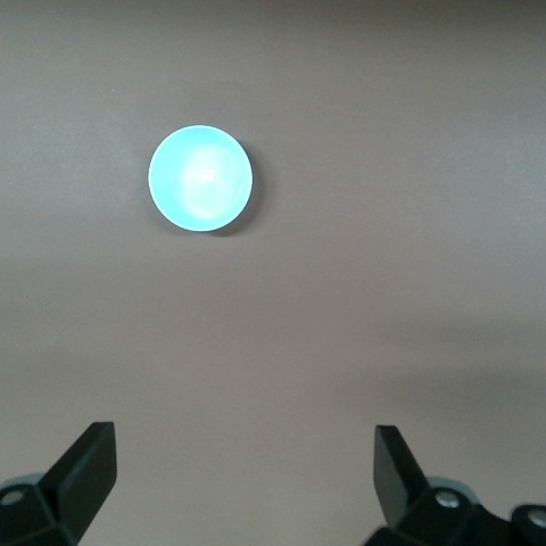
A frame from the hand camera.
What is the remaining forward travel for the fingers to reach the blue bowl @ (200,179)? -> About 40.5 centimeters, forward only.
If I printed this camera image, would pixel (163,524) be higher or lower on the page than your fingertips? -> Pixel (163,524) is lower in the camera image.
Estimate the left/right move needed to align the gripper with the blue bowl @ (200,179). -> 8.2 centimeters left, approximately.
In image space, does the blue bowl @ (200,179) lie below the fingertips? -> No.
